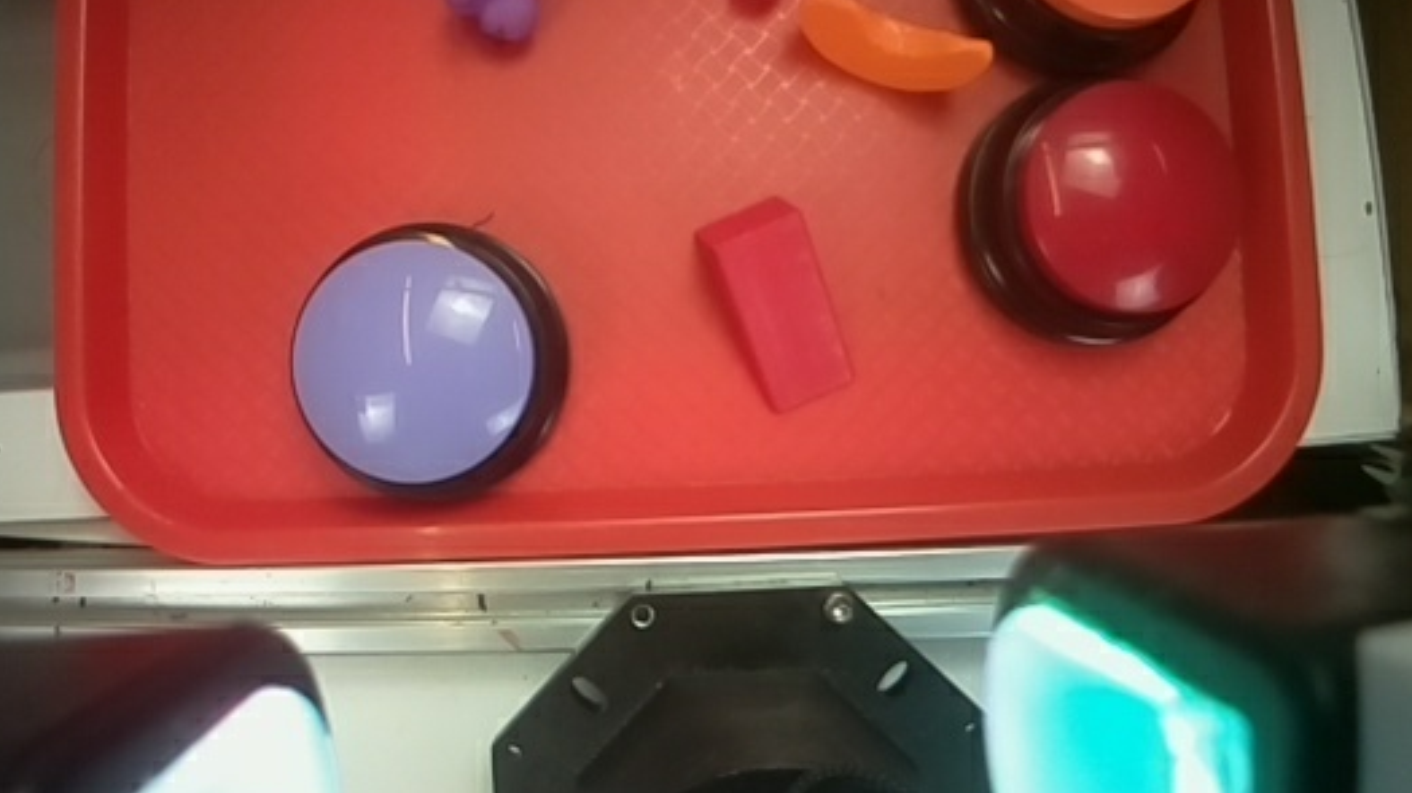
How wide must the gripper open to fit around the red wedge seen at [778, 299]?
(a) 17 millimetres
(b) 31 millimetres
b
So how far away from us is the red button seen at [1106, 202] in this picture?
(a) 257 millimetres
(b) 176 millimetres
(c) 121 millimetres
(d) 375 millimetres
a
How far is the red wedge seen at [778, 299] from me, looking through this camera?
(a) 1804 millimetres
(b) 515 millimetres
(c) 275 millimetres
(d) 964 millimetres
c
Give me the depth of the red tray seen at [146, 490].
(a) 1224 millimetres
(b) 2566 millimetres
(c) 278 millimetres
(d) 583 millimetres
c
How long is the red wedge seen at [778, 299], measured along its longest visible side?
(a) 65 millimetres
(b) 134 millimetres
a
